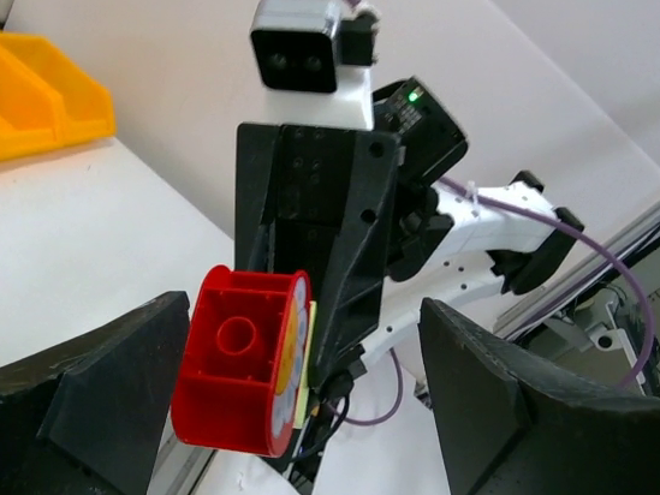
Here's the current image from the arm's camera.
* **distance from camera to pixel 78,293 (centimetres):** 53.5
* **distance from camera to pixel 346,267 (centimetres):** 21.0
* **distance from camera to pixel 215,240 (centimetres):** 80.4
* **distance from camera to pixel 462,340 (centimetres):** 10.5
